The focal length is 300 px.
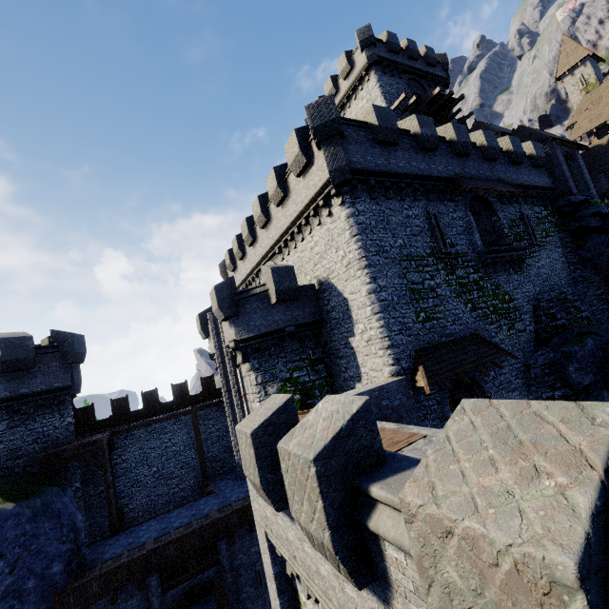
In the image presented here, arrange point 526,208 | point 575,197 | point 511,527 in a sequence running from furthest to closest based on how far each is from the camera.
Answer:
point 575,197, point 526,208, point 511,527

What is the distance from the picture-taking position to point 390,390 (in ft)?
39.4

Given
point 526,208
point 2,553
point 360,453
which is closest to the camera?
point 360,453

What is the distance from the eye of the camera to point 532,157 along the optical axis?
21938 mm

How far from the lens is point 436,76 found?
30406 millimetres

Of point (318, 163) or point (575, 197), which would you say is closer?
point (318, 163)

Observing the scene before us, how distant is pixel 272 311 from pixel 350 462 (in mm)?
12066

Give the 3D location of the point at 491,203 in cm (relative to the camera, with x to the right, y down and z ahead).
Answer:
(1165, -631, 1897)

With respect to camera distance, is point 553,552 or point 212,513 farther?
point 212,513

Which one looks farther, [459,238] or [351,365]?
[459,238]

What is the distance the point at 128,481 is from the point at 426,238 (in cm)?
2329

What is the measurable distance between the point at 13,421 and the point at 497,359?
25.4 metres

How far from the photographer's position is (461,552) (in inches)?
86.3

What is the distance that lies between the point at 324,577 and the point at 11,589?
1447 centimetres

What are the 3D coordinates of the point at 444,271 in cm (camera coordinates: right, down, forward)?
(712, -167, 1545)

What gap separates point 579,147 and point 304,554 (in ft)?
122

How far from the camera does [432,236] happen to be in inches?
619

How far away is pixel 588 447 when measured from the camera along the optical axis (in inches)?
82.4

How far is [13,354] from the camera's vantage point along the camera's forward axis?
16.1 metres

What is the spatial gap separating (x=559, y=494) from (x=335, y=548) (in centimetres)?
312

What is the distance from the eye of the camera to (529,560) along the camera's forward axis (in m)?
1.78

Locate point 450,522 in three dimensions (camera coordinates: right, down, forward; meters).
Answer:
(1.08, 1.61, 2.25)

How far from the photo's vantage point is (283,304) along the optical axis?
52.3 feet
